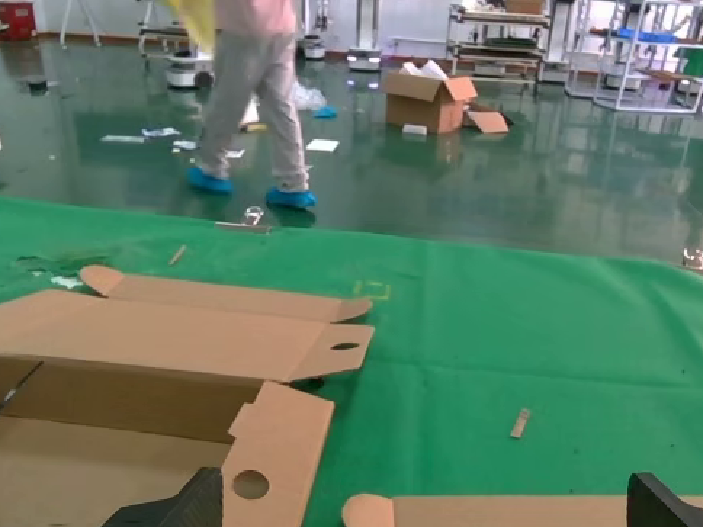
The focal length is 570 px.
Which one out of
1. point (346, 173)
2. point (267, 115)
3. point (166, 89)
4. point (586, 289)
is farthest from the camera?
point (166, 89)

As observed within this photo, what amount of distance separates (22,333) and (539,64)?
5.418m

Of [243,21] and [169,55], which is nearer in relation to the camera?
[243,21]

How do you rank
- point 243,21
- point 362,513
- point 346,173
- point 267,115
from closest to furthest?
point 362,513 < point 243,21 < point 267,115 < point 346,173

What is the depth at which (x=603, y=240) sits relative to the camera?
8.545 feet

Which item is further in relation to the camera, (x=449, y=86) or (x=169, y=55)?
(x=169, y=55)

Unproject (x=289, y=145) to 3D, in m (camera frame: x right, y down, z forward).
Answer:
(-0.278, -0.536, 2.597)

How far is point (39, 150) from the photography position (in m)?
3.411

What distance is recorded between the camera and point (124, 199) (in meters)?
2.849

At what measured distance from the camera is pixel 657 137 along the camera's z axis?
4.120 metres

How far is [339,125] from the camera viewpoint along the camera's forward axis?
13.585ft

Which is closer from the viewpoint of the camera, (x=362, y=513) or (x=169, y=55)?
(x=362, y=513)

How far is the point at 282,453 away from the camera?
341 millimetres

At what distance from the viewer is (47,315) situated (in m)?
0.515

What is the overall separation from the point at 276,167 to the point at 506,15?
129.27 inches

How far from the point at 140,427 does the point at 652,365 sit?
445 millimetres

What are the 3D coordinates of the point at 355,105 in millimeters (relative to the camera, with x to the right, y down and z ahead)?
(33, -1299, 4630)

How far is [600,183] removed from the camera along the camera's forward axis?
326.2cm

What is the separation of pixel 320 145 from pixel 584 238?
1.829m

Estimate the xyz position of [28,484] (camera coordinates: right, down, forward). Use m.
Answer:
(-0.209, 0.143, 0.386)

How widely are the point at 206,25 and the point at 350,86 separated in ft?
10.371

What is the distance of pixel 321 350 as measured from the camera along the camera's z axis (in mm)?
479

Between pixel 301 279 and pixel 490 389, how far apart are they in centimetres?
26.3
